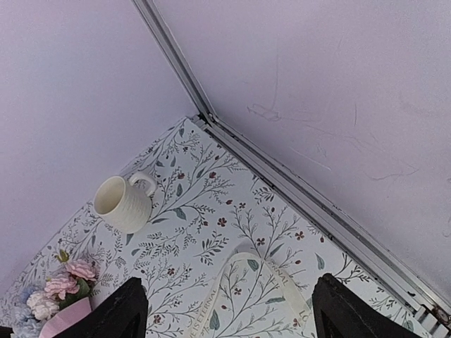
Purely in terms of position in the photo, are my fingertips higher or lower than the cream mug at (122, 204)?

lower

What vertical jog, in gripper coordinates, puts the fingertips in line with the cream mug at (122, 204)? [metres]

down: 0.148

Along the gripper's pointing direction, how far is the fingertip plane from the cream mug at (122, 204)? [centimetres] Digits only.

27.9

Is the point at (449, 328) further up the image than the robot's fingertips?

no

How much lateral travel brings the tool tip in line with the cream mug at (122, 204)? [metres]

left: 0.190

